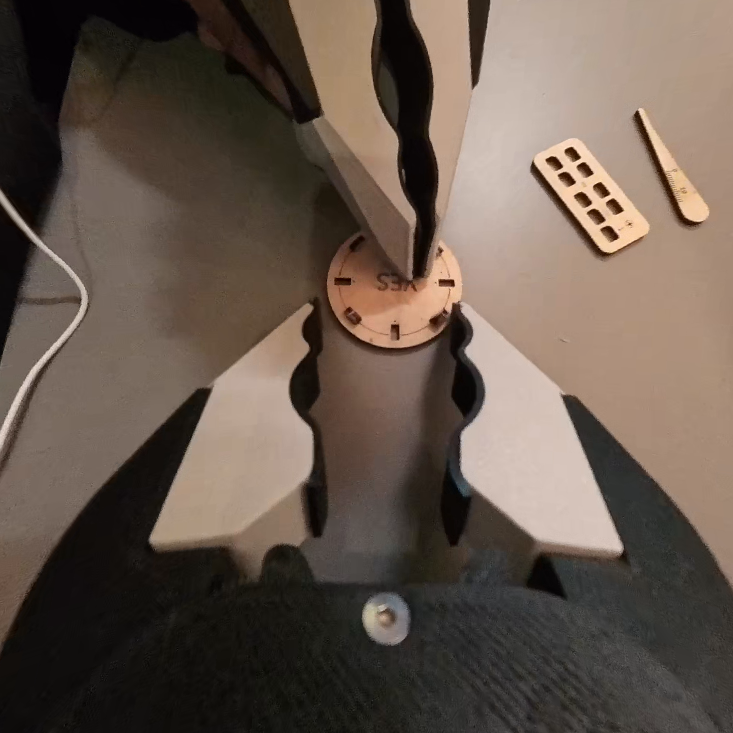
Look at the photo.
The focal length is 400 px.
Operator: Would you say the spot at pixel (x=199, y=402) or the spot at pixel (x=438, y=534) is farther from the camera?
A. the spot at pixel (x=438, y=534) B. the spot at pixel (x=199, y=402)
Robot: A.
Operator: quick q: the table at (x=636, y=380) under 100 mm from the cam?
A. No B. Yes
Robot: A.
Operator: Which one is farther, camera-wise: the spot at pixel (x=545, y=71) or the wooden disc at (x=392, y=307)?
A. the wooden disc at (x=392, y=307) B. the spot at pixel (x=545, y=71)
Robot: B.
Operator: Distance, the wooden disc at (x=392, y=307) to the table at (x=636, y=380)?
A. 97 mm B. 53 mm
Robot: A.
